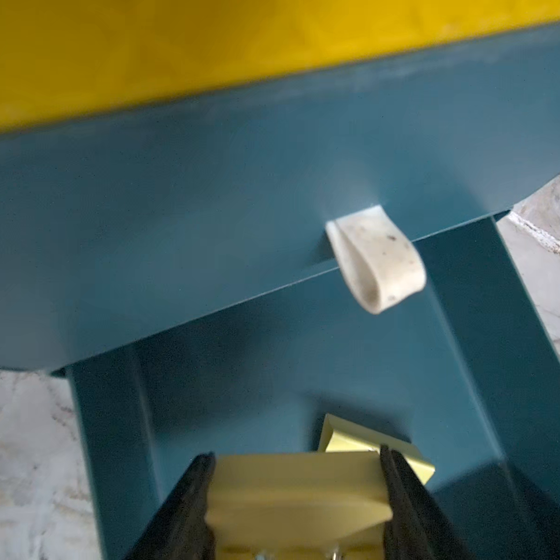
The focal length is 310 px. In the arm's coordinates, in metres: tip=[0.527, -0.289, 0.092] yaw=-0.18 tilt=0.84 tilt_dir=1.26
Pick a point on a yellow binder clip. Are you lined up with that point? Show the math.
Yellow binder clip: at (292, 489)
Spot straight below the gripper: (298, 469)
Error right in the picture: about -0.005 m
Error up in the picture: about -0.002 m
Picture right, in the arm's axes = (cos(yaw), sin(yaw)) = (cos(-0.18), sin(-0.18)) = (0.984, -0.179)
Picture up, in the arm's axes = (-sin(yaw), cos(yaw)) = (0.179, 0.984)
Move = error right * picture right + error up * picture up = -0.005 * (0.984, -0.179) + (-0.002) * (0.179, 0.984) = (-0.005, -0.001) m
New position = tip + move = (0.527, -0.289) + (-0.005, -0.001) = (0.522, -0.290) m
Length of the move = sqrt((-0.005)^2 + (-0.001)^2) = 0.005 m
Lined up (within 0.02 m)? 0.005 < 0.02, so yes
